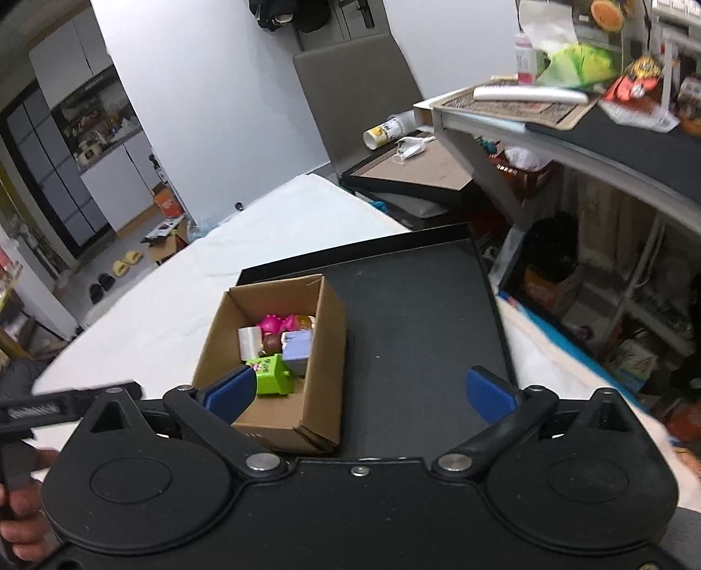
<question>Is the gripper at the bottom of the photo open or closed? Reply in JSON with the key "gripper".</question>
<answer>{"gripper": "open"}</answer>
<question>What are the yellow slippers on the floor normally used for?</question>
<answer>Wearing on the feet indoors</answer>
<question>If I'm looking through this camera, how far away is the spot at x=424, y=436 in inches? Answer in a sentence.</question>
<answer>Its depth is about 13.0 inches.</answer>
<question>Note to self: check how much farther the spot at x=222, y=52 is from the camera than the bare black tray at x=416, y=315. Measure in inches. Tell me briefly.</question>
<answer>Roughly 28.9 inches farther from the camera.</answer>
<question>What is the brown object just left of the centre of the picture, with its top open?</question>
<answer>A cardboard box</answer>
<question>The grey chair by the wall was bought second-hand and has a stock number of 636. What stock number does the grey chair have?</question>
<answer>636</answer>
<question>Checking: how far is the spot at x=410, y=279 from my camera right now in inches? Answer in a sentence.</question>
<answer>It's 19.1 inches away.</answer>
